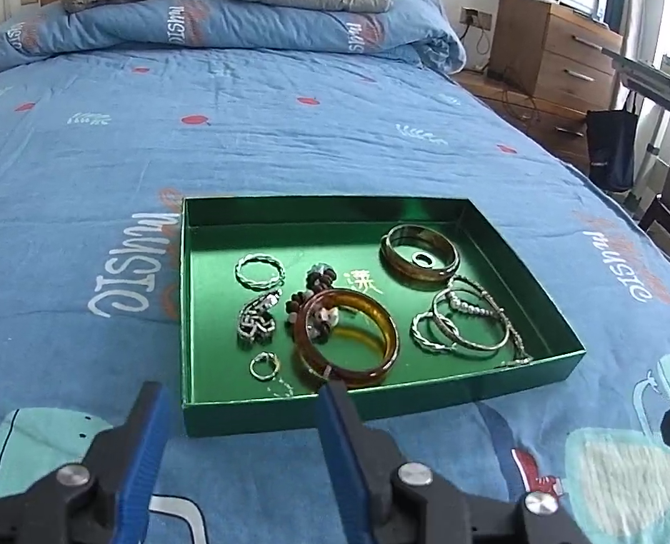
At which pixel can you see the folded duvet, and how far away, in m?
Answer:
(222,24), 1.12 m
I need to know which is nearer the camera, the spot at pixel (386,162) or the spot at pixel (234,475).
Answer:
the spot at pixel (234,475)
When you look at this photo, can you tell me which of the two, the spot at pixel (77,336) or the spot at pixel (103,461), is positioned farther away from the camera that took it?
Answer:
the spot at pixel (77,336)
